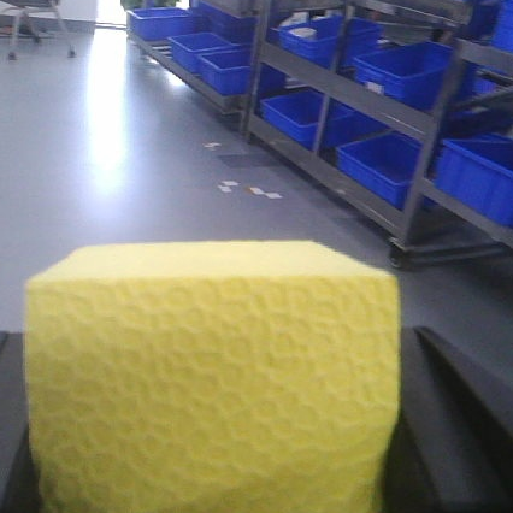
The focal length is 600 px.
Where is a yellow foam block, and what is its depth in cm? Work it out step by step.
Location: (212, 378)
Endpoints: (25, 378), (399, 378)
Size in the image = 399 - 25 = 374 px
True size ≈ 5.2 cm
Distance from the camera = focal length * true size / size in the image = 600 * 5.2 / 374 = 8.3 cm
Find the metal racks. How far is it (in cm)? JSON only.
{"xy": [405, 119], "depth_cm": 228.5}
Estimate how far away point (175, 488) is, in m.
0.080
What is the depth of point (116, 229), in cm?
225.4
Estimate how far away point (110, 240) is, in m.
2.185
